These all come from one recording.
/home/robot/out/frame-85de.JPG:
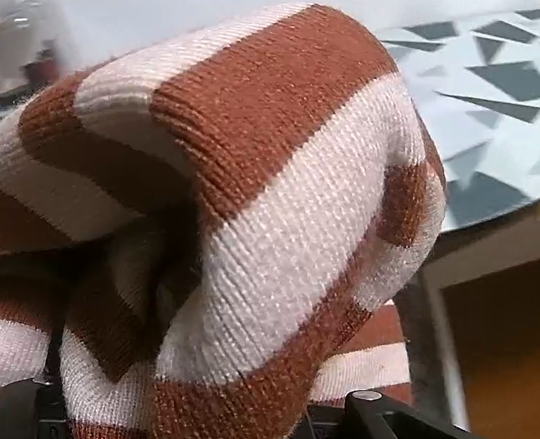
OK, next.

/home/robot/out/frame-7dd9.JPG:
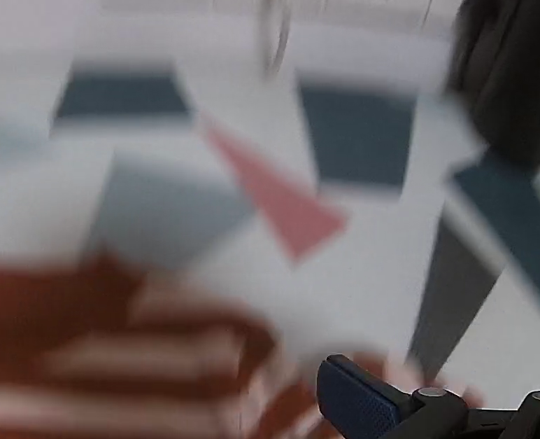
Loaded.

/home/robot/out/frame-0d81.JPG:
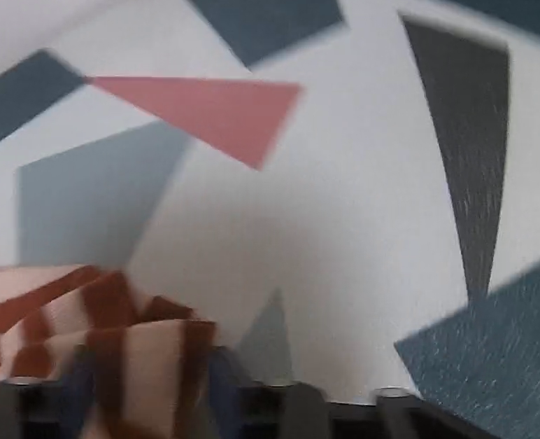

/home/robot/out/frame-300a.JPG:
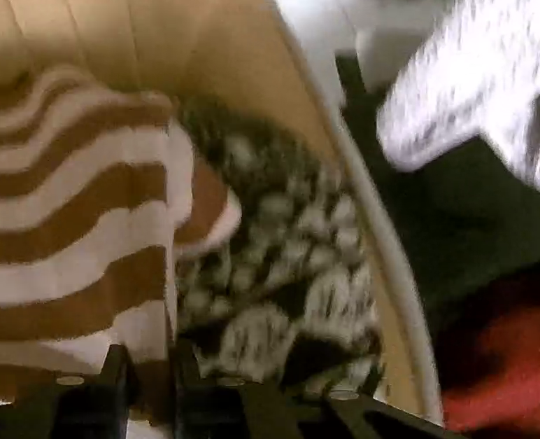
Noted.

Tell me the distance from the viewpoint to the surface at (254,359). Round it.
It's about 0.18 m away.
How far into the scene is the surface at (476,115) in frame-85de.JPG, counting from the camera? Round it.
Looks like 0.62 m.
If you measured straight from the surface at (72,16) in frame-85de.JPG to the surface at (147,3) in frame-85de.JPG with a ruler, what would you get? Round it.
They're about 0.14 m apart.
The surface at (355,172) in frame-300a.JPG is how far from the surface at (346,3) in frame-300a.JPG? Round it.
Close to 1.08 m.
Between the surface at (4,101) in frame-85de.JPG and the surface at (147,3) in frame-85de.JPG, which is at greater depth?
The surface at (147,3) in frame-85de.JPG sits farther back.
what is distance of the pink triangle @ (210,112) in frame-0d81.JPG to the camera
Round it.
It's about 0.26 m away.
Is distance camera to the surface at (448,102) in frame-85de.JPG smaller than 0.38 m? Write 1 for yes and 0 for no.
0
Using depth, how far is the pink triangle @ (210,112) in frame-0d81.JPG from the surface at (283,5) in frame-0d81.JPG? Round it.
Close to 0.09 m.
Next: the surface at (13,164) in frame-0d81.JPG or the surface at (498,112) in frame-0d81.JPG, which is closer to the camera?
That's the surface at (498,112) in frame-0d81.JPG.
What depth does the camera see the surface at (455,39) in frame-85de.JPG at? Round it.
Looks like 0.89 m.
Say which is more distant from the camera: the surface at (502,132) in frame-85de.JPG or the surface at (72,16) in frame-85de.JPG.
I think the surface at (72,16) in frame-85de.JPG.
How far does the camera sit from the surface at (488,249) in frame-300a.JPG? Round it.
Its depth is about 0.28 m.
